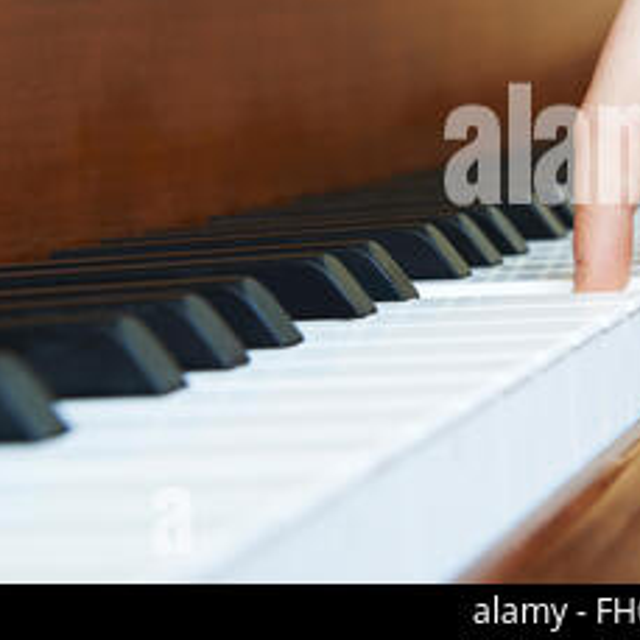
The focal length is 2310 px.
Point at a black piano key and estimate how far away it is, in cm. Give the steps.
Location: (342, 250)
Opposite edges: (57, 258), (401, 272)
Apparent size = sqrt((401 - 57)^2 + (272 - 258)^2) = 344 px
Real size ≈ 7.5 cm
Distance = focal length * real size / apparent size = 2310 * 7.5 / 344 = 50.4 cm
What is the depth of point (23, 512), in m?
0.354
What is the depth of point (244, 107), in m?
0.649
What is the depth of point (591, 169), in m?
0.507
